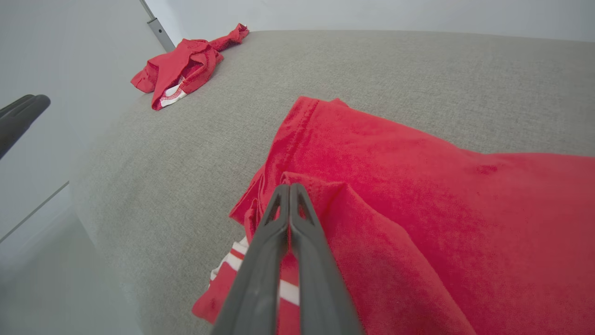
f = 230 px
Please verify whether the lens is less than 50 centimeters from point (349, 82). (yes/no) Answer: yes
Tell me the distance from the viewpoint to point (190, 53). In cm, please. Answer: ~37.1 centimeters
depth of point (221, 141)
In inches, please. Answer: ~10.1 inches
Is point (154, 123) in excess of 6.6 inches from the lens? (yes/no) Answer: yes
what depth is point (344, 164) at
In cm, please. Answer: ~15.3 centimeters
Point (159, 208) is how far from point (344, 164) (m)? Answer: ~0.199 meters
